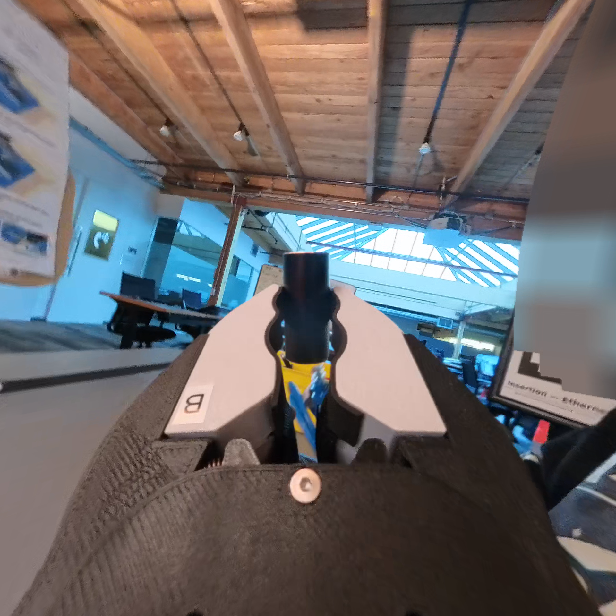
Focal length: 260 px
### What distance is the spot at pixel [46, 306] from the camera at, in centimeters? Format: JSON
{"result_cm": 398.6}

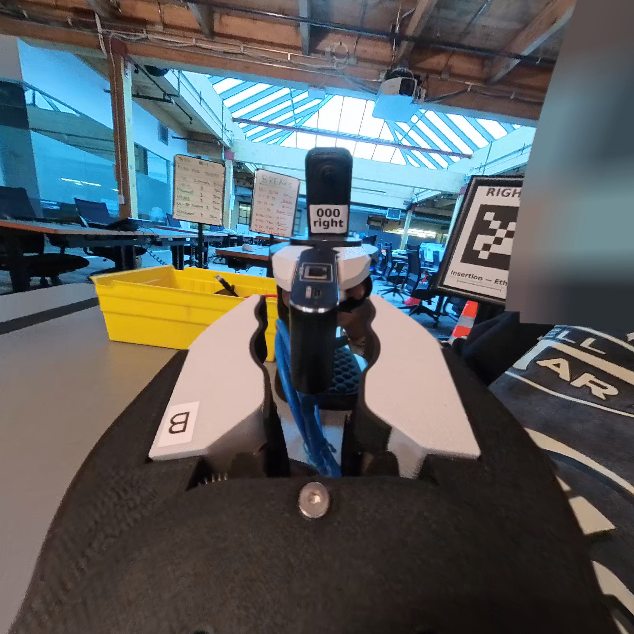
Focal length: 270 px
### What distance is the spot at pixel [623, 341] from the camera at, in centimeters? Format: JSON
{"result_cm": 20.2}

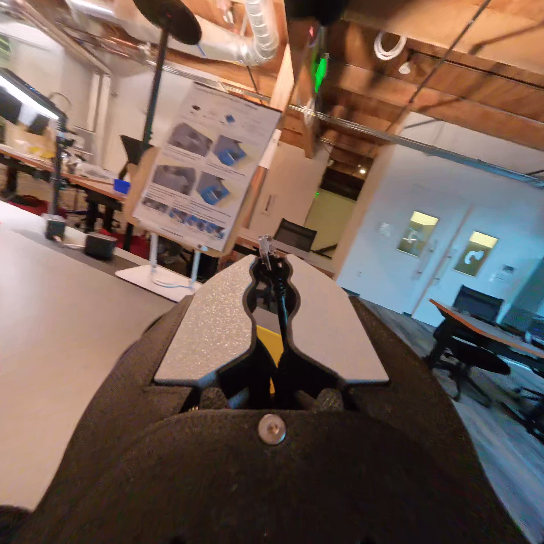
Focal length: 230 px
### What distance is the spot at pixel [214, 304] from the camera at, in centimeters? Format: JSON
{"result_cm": 9.0}

